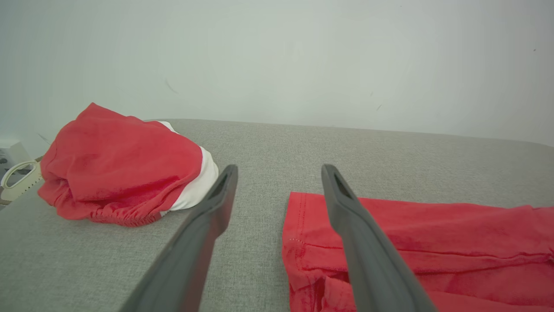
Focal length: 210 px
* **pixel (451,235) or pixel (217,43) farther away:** pixel (217,43)
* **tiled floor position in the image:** not found
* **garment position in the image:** (454,233)
